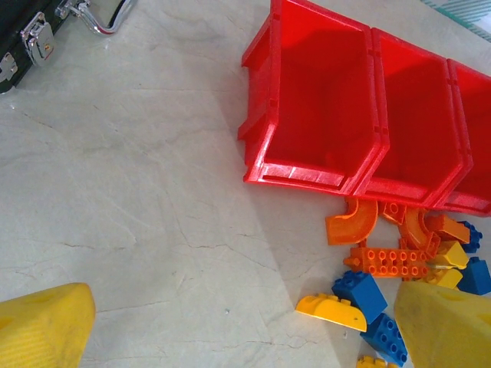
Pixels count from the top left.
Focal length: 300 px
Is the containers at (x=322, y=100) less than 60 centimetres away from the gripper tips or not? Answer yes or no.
Yes
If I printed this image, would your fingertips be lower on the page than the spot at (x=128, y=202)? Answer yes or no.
Yes.
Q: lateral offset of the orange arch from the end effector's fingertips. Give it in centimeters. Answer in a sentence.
In the left-right direction, the orange arch is displaced from the claw by 12.6 centimetres right.
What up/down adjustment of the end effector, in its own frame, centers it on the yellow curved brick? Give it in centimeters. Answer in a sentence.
In the eye-in-hand camera, the up/down gap between the gripper's aim and the yellow curved brick is 15.7 centimetres down.
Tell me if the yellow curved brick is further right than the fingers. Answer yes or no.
Yes
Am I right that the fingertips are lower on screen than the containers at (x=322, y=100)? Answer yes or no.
Yes.
